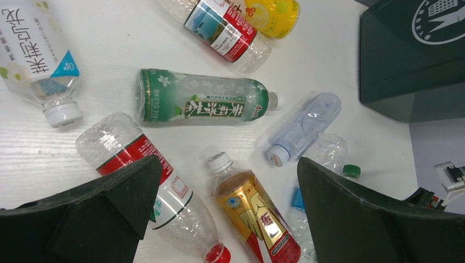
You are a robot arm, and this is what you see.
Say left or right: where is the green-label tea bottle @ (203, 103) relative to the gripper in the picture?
left

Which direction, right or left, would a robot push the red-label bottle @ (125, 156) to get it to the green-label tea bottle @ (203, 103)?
right

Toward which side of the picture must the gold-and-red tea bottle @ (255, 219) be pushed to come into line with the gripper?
left

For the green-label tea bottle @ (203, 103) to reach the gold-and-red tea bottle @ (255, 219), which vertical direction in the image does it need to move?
down

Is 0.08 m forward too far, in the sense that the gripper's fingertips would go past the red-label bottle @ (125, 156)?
yes

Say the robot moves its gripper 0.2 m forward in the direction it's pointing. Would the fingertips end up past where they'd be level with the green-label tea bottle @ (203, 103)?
yes

